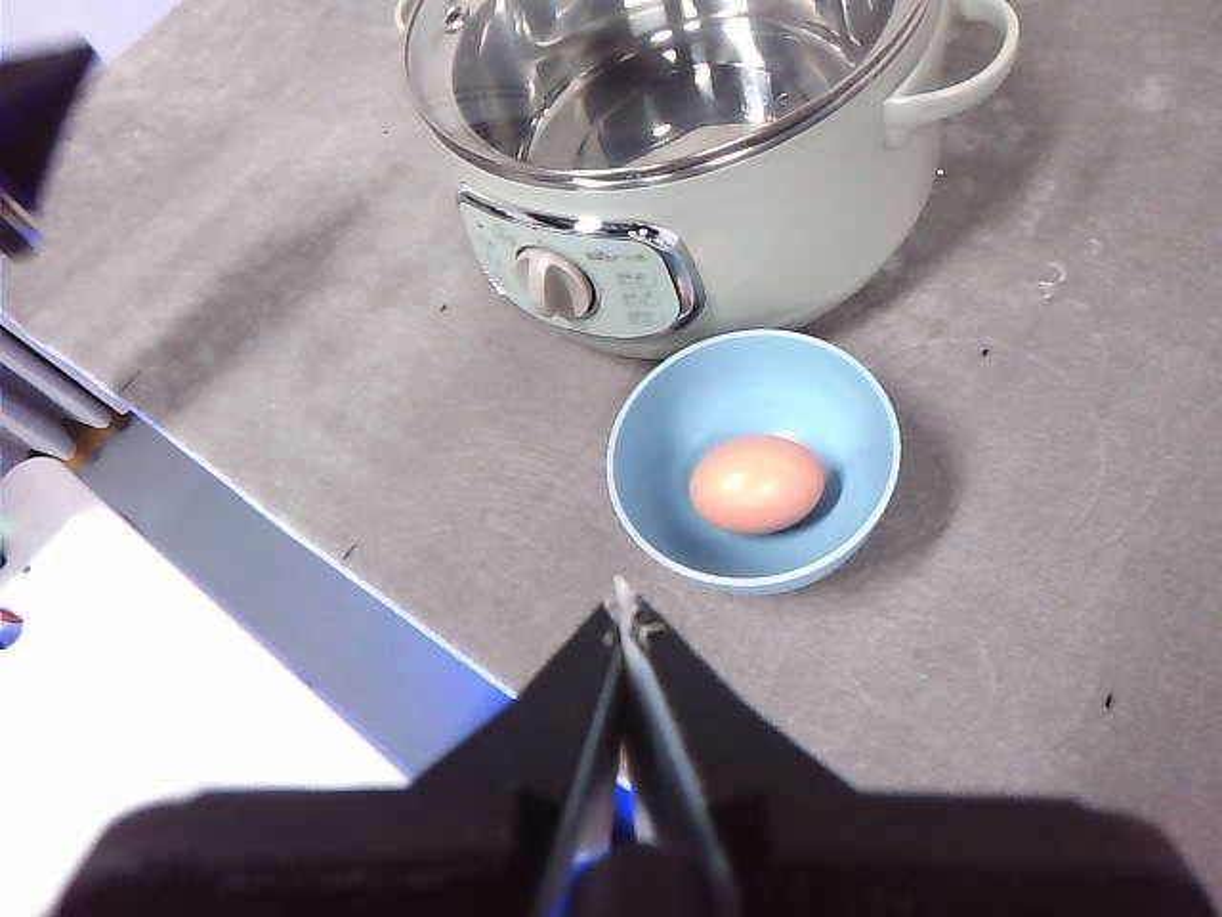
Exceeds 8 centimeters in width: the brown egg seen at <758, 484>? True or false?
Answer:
false
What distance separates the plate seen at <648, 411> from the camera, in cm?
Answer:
38.2 centimeters
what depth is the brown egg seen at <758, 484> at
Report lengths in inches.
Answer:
14.4 inches
